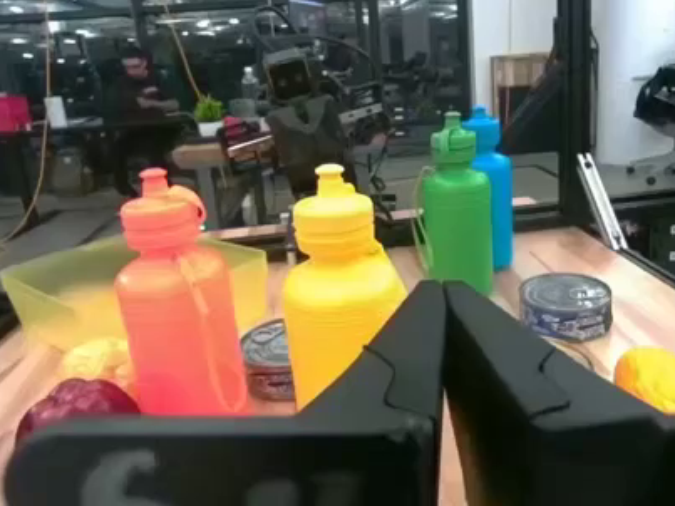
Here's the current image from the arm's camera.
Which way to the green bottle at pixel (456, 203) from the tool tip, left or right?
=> right
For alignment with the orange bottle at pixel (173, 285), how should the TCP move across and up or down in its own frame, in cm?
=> 15.5 cm to the left and 10.7 cm down
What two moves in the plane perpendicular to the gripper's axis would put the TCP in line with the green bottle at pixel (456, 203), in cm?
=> 4.5 cm to the right and 12.1 cm down
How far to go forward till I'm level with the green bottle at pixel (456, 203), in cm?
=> about 40.8 cm
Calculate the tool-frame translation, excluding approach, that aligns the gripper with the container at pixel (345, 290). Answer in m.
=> 0.041 m to the left and 0.091 m down
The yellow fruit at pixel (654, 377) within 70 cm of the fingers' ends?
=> yes
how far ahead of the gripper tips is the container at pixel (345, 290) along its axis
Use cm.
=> about 17.5 cm
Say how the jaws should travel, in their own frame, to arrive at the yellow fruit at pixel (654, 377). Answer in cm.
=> 15.8 cm to the right, 17.1 cm down and 20.2 cm forward
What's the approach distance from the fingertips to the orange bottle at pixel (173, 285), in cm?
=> about 21.0 cm
